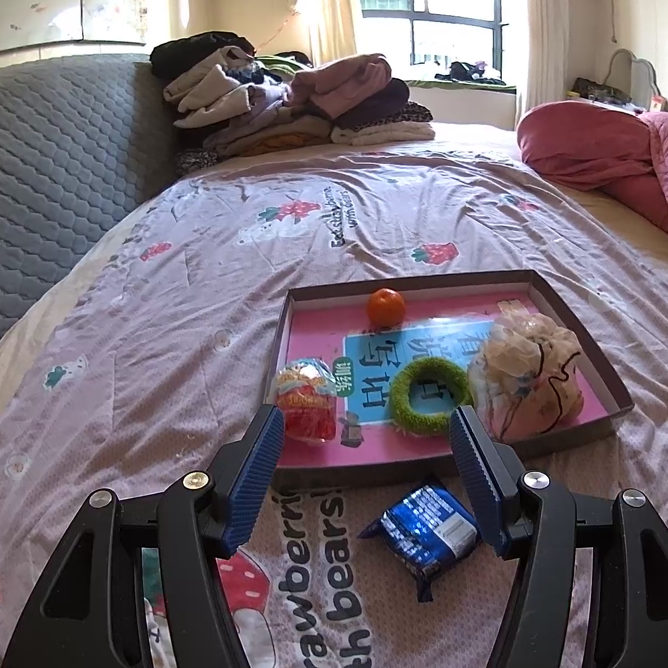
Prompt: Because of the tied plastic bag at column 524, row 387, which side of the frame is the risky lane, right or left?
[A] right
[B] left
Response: A

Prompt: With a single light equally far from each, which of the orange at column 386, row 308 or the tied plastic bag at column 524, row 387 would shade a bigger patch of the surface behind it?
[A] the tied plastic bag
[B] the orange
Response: A

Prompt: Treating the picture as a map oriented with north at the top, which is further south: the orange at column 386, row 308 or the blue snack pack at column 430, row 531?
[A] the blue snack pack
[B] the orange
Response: A

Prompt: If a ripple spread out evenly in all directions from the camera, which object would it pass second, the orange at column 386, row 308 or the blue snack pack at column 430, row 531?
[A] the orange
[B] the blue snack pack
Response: A

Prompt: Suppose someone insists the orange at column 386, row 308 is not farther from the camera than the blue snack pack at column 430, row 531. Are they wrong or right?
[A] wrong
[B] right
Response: A

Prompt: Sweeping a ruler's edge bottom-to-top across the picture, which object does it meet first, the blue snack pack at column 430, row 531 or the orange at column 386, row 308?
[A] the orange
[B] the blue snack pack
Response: B

